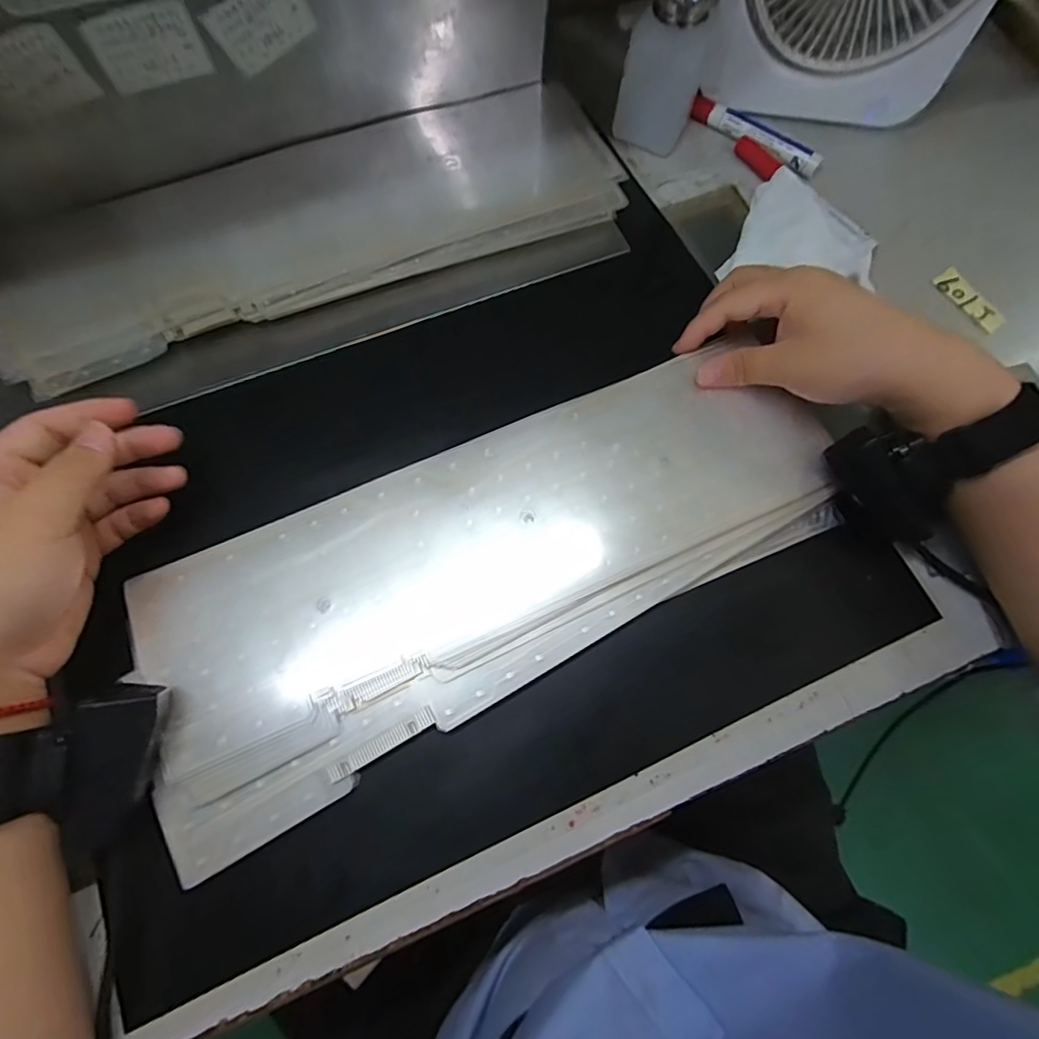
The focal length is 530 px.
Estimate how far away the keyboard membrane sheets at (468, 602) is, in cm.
31.0
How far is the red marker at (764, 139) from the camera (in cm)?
42.9
